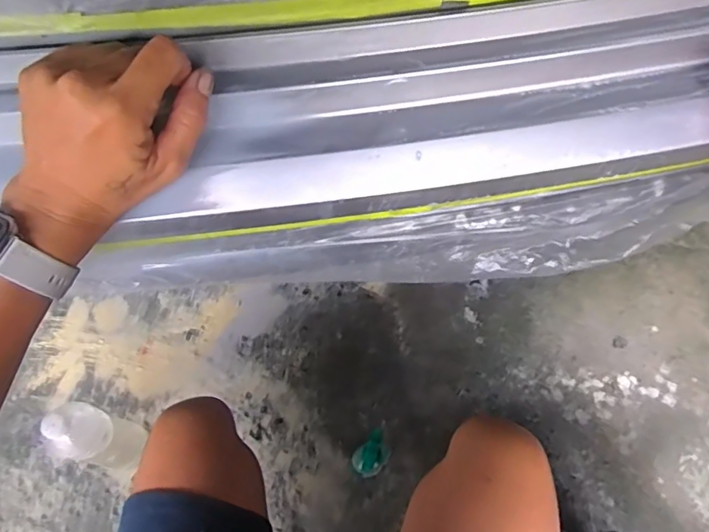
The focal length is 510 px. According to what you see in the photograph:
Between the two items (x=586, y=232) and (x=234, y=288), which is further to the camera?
(x=234, y=288)

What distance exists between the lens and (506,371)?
949 millimetres

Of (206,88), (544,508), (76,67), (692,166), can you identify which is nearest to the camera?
(76,67)

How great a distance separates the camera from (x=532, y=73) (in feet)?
1.204

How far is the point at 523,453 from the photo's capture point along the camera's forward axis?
0.574 metres

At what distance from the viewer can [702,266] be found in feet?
3.343

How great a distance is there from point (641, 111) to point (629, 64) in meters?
0.036

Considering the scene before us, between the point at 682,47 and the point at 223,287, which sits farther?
the point at 223,287

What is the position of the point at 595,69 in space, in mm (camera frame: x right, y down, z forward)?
(173, -141, 374)

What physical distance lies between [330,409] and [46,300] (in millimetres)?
662

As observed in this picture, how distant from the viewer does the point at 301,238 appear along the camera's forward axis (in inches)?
16.45

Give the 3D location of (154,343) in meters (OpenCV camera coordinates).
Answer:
(-0.374, 0.145, 0.955)

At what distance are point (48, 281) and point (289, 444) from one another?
65.5cm

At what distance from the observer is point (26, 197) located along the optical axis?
30.9cm

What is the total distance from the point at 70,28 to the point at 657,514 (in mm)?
1026

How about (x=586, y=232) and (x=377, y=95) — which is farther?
(x=586, y=232)

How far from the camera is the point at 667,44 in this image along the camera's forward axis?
0.376 meters

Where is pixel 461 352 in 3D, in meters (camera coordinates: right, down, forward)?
(0.199, 0.161, 0.967)

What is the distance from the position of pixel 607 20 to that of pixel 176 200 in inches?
12.68

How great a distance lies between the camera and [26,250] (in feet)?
0.951

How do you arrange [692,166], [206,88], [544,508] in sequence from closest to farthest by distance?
[206,88] → [692,166] → [544,508]

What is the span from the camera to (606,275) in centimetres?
100.8

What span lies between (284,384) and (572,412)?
0.515 meters
